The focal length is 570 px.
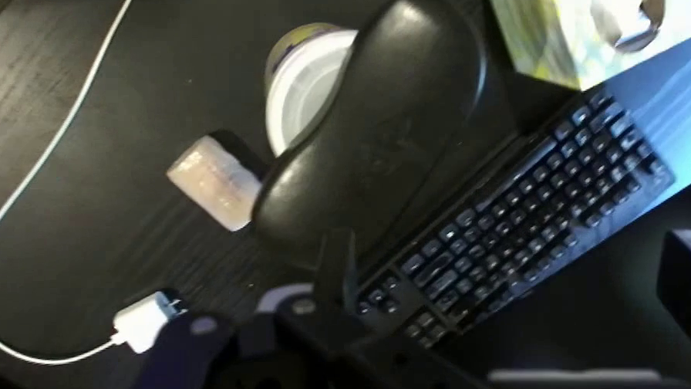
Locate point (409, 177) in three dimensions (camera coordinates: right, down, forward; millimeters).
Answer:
(35, -9, 299)

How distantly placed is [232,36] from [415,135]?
28.1 centimetres

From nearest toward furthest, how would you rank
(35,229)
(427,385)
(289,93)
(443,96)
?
1. (427,385)
2. (443,96)
3. (289,93)
4. (35,229)

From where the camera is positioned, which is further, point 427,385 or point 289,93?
point 289,93

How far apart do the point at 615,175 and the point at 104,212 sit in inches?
19.61

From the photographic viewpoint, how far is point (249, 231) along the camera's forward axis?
1.862 ft

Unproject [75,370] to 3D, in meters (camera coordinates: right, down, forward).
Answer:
(-0.261, 0.171, 0.583)

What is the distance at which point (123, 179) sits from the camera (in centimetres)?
53.8

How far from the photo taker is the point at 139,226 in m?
0.553

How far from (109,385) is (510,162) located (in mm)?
458

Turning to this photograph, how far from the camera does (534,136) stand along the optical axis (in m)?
0.556

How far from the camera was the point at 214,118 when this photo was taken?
533mm

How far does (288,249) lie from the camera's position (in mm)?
306

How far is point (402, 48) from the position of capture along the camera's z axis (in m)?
0.281

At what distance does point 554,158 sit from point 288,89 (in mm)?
332

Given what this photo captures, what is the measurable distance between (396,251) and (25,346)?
14.26 inches

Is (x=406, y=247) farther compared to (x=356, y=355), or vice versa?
(x=406, y=247)

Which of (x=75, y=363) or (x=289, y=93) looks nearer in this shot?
(x=289, y=93)

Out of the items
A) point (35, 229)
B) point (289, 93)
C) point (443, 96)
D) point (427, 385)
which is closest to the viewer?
point (427, 385)

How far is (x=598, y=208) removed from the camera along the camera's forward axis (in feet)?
1.848

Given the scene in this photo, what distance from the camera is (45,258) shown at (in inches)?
21.60

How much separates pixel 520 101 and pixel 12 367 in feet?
1.822

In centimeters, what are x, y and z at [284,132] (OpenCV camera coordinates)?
(-3.4, -3.5, 32.6)
